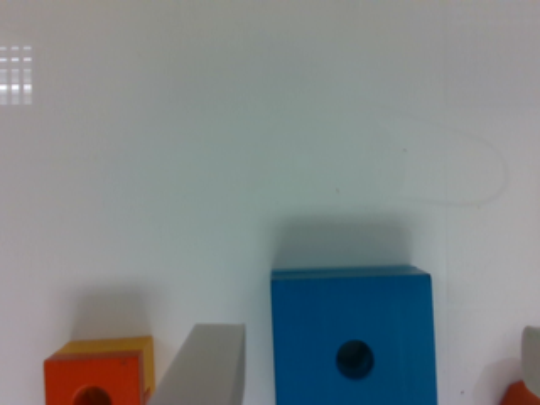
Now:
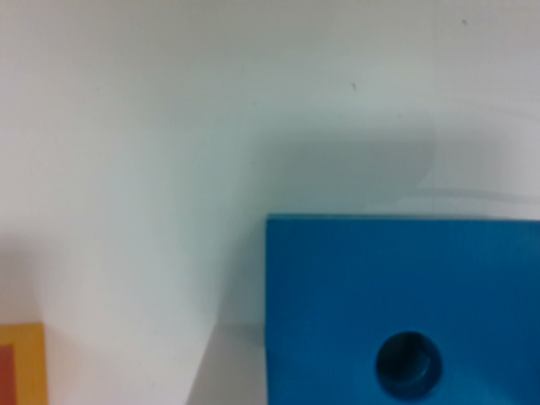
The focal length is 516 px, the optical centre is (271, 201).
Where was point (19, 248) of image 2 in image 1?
[138, 293]
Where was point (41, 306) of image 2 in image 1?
[150, 326]
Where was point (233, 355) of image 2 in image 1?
[260, 353]
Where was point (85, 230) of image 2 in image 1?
[174, 282]
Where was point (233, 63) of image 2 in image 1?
[257, 184]
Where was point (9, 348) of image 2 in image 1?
[140, 352]
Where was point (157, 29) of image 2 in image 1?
[214, 167]
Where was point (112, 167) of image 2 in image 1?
[189, 246]
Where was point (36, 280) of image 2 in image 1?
[147, 311]
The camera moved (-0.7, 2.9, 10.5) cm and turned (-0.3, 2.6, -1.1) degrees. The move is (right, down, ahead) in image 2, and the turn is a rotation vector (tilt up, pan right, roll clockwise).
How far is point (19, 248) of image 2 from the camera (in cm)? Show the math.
Same point in image 1: (138, 293)
Lens distortion: small
With the camera's turn undone = (138, 293) rotated by (0.3, -2.6, 1.1) degrees = (111, 289)
Disparity in x = 111 − 19 = 92 px
Pixels from centre = 111 − 271 = -160 px
Depth = (focal length × move right − pixels from centre × move ahead) ÷ disparity = (516 × (-0.7) − (-160) × 10.5) ÷ 92 = (-361.2 − (-1680)) ÷ 92 = 1318.8 ÷ 92 = 14.3 cm
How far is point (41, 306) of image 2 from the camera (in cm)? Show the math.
Same point in image 1: (150, 326)
Lens distortion: small
With the camera's turn undone = (150, 326) rotated by (0.3, -2.6, 1.1) degrees = (123, 322)
Disparity in x = 123 − 41 = 82 px
Pixels from centre = 123 − 271 = -148 px
Depth = (focal length × move right − pixels from centre × move ahead) ÷ disparity = (516 × (-0.7) − (-148) × 10.5) ÷ 82 = (-361.2 − (-1554)) ÷ 82 = 1192.8 ÷ 82 = 14.5 cm
